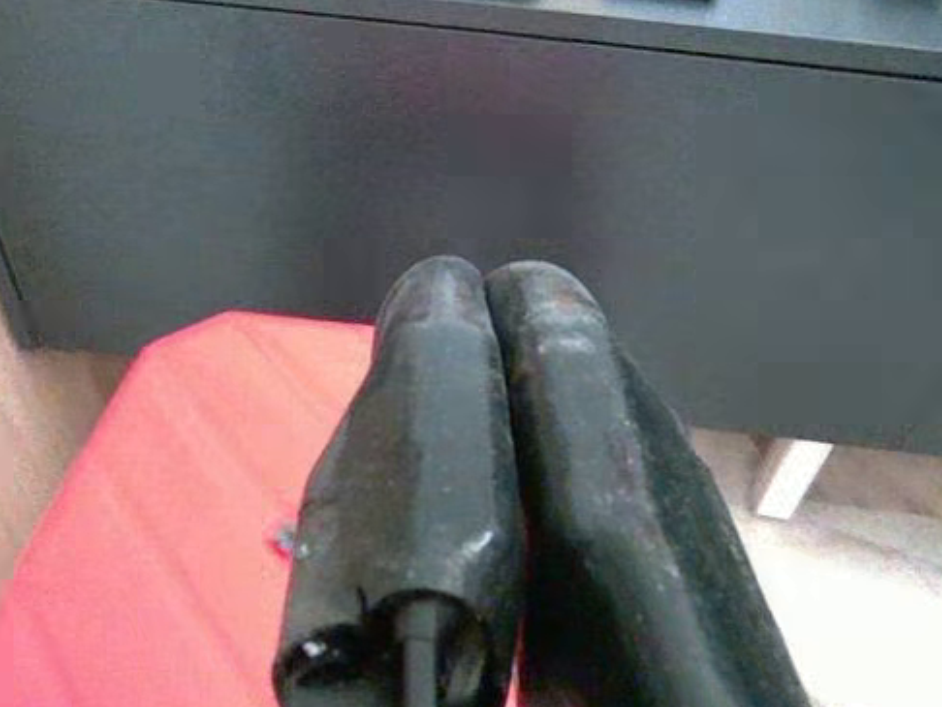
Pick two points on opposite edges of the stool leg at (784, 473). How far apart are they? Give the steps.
Real size ≈ 5.6 cm
Edges: (763, 461), (809, 487)
Size in the image = sqrt((809 - 763)^2 + (487 - 461)^2) = 53 px
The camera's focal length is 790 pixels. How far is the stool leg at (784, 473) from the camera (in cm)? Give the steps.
Distance = focal length * real size / size in the image = 790 * 5.6 / 53 = 83.5 cm
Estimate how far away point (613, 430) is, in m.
0.062
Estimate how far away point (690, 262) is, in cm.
56.5
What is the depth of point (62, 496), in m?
0.326
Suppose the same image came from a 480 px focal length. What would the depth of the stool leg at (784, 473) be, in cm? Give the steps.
Distance = focal length * real size / size in the image = 480 * 5.6 / 53 = 50.7 cm
